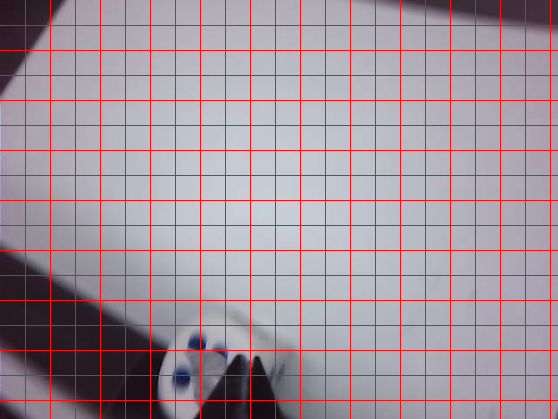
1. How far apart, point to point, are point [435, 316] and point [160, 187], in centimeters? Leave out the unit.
32.1
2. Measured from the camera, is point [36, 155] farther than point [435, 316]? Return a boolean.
true
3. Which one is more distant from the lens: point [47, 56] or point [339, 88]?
point [47, 56]
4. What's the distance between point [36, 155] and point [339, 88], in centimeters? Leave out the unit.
38.7
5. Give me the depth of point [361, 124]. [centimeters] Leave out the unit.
43.9
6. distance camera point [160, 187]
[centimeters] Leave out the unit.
45.9
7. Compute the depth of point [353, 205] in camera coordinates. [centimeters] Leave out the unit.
41.2
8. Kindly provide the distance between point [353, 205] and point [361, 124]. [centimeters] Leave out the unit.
9.5
